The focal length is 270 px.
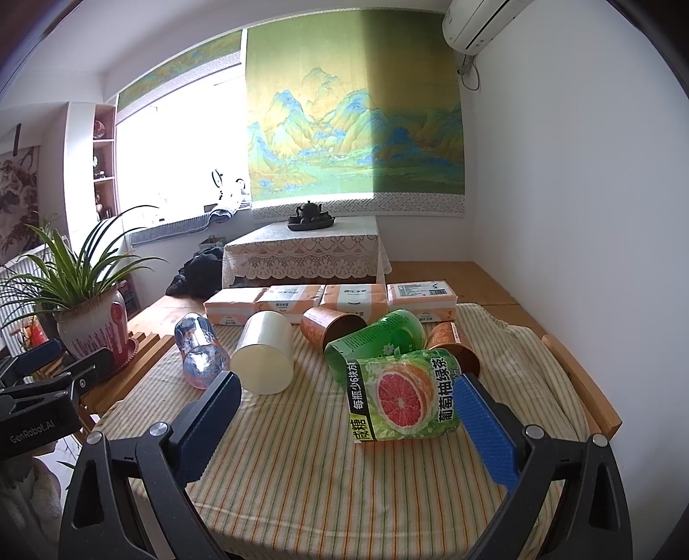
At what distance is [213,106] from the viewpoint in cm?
167.3

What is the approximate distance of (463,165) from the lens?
4.915 ft

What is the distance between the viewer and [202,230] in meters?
1.79

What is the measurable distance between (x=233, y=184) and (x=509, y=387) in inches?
104.46

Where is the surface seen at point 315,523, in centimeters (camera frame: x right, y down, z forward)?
(-2.5, 17.9, 15.3)

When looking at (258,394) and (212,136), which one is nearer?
(258,394)

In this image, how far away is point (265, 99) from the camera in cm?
139.0

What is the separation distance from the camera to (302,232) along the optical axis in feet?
3.96

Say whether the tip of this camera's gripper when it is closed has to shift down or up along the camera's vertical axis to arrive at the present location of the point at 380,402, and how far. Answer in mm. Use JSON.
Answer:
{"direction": "down", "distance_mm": 46}

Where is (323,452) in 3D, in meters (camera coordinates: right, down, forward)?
(-0.022, 0.148, 0.222)

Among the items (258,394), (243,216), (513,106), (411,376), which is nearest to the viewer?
(411,376)

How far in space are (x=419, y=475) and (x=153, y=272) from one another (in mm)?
2640

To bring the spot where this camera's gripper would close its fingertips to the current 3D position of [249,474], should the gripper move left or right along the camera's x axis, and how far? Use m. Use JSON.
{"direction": "left", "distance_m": 0.091}

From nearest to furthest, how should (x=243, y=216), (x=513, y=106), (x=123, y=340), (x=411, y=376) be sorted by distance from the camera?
(x=411, y=376) → (x=123, y=340) → (x=513, y=106) → (x=243, y=216)

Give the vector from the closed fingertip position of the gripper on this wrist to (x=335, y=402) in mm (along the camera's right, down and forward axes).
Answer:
(-14, 82, 157)

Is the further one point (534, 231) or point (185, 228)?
point (185, 228)

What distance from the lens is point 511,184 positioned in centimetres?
108.7

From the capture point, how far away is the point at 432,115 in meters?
1.37

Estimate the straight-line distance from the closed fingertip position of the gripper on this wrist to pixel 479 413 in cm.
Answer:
6.8

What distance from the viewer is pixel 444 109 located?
1.34m

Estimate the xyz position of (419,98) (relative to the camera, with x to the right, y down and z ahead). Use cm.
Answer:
(47.9, -131.3, 132.9)

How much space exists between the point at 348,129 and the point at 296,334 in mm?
1561

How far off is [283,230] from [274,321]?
44.70 inches

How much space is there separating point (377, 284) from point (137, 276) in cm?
267.2

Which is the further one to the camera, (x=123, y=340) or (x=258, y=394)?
(x=123, y=340)

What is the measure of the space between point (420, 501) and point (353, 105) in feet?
6.17

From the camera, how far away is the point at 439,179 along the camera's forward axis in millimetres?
1562
